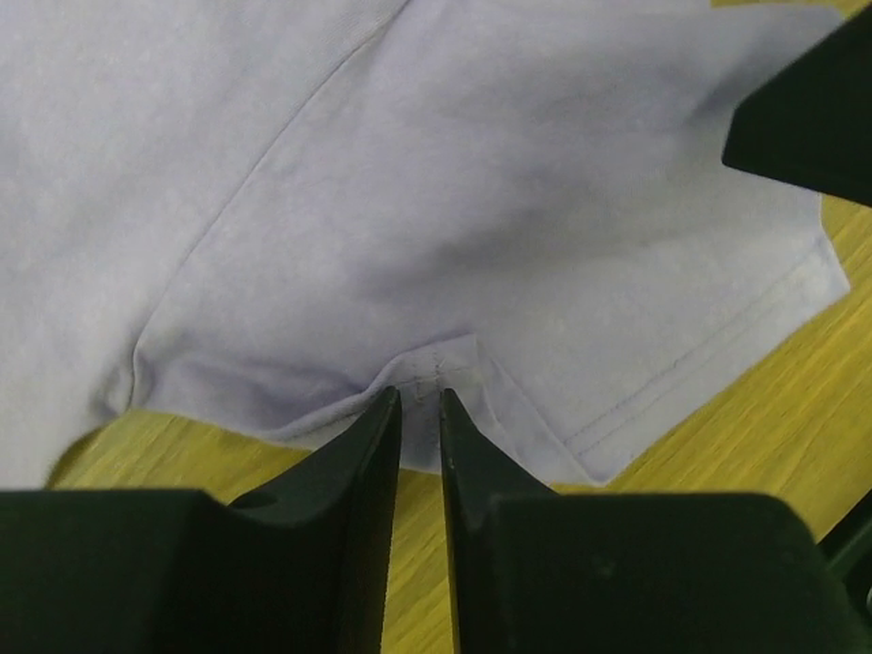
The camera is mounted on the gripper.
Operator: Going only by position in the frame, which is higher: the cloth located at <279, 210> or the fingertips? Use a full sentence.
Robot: The cloth located at <279, 210> is higher in the frame.
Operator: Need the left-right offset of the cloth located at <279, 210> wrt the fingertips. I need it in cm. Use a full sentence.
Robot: Taken left-right from the claw, the cloth located at <279, 210> is located 3.3cm left.
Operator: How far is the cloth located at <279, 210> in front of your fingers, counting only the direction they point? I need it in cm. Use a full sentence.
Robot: Looking down the gripper's axis, the fingertips are behind the cloth located at <279, 210> by 2.7cm.
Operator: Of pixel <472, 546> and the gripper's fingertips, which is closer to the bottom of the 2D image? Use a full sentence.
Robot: Pixel <472, 546> is nearer the bottom of the 2D image than the gripper's fingertips.
